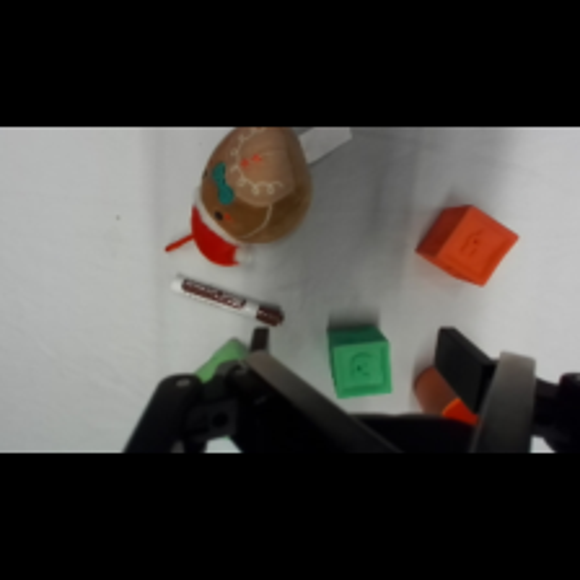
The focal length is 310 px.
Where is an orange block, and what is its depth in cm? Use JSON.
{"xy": [467, 244], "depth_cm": 29.6}
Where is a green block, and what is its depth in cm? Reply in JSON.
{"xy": [358, 358], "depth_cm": 31.6}
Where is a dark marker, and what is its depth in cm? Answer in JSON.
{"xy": [229, 299], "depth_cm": 34.6}
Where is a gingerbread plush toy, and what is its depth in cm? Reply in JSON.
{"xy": [255, 185], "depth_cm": 25.3}
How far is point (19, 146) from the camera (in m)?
0.324
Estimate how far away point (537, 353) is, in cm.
37.0
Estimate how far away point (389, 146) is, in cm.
32.5
